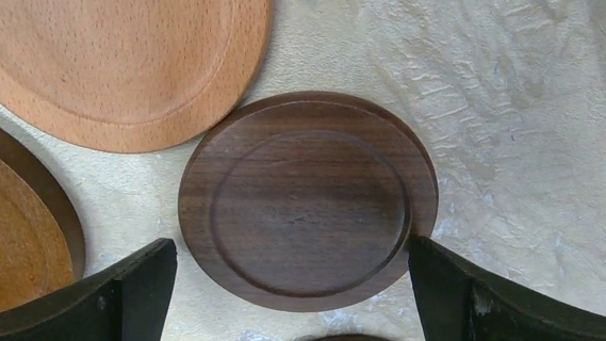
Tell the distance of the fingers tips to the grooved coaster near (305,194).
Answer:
0.020 metres.
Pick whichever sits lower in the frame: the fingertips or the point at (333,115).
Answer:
The fingertips.
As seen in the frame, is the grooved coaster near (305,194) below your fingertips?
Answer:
No.
